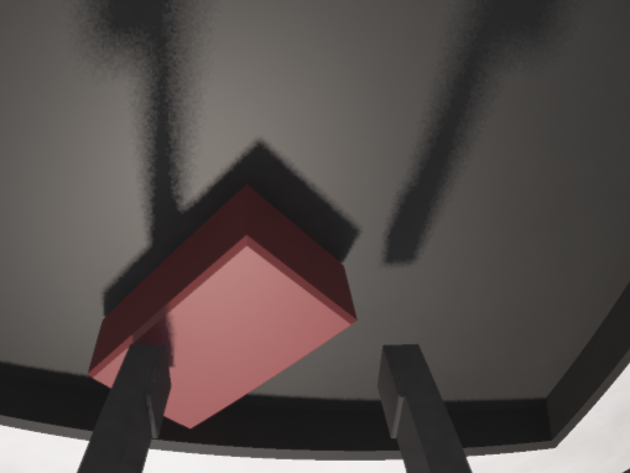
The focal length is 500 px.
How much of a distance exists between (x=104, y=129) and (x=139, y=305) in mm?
45

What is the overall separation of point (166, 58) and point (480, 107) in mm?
73

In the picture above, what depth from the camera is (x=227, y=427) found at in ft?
0.526

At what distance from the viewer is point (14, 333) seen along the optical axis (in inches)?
5.49

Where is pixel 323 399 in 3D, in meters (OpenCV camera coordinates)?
(0.004, 0.058, 0.172)

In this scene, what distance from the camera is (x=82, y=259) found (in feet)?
0.413

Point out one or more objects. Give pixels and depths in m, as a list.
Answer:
- block (229, 308): 0.110 m
- tray (295, 74): 0.105 m

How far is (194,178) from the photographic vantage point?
11.6 cm

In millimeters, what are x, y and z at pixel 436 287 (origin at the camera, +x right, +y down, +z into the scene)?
(36, 15, 146)

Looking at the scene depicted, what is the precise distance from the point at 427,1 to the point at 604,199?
83mm

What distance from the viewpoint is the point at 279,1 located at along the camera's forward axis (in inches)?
3.74

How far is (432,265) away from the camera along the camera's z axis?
14.1 cm

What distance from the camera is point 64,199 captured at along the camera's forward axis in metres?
0.115

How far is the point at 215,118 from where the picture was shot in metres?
0.108
